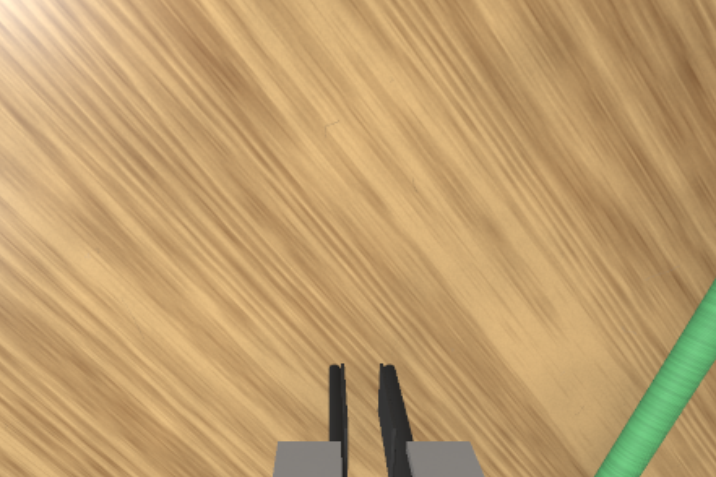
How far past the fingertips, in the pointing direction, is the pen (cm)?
0.6 cm
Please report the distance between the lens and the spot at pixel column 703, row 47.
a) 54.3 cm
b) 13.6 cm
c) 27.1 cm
b
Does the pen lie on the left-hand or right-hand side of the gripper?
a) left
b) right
b
